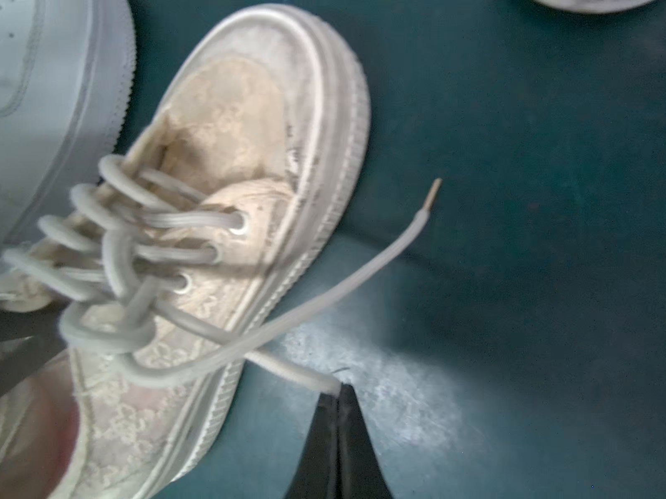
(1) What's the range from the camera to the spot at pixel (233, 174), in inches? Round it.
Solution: I'd say 5 in.
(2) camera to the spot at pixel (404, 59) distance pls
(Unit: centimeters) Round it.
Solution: Looks like 14 cm.
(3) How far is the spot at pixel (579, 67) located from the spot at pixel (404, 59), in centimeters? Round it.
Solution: Just about 8 cm.
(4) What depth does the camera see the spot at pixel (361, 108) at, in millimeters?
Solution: Around 132 mm.
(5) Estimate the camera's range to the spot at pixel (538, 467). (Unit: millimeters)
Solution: 132 mm or so.
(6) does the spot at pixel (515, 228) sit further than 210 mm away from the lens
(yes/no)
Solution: No
